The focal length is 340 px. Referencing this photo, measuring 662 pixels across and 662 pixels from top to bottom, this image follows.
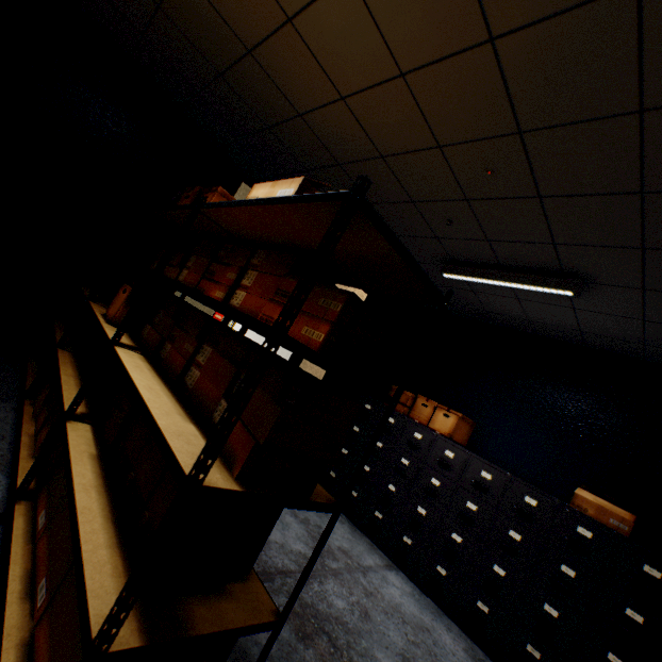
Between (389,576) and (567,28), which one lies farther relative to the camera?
(389,576)

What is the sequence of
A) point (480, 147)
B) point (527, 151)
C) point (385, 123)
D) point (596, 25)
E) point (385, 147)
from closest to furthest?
1. point (596, 25)
2. point (527, 151)
3. point (480, 147)
4. point (385, 123)
5. point (385, 147)

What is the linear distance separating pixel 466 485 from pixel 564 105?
3047 mm

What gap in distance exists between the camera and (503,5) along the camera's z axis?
1379 millimetres

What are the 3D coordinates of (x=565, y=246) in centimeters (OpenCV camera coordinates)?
(169, -61, 247)

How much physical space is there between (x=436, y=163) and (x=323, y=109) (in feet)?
2.93

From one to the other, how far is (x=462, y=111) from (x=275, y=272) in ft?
4.65

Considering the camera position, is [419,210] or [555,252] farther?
[419,210]

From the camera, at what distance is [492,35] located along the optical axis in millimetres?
1494

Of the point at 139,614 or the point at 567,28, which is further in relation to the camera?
the point at 567,28

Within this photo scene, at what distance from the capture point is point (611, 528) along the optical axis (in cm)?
254

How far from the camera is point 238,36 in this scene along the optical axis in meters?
2.21

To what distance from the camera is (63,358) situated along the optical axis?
94.4 inches

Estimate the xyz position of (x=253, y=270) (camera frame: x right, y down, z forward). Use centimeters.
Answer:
(-38, -30, 168)

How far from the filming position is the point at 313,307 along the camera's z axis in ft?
3.89

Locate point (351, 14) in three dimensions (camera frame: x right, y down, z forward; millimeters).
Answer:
(101, -1577, 1715)

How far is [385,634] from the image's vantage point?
7.38ft

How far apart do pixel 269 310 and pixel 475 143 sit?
167 centimetres

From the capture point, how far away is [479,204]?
2.52m

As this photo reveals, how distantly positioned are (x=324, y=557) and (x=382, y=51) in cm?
350

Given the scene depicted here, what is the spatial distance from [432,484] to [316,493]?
273cm

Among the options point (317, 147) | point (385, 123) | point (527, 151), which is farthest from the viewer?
point (317, 147)

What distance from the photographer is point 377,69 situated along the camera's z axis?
6.32 feet
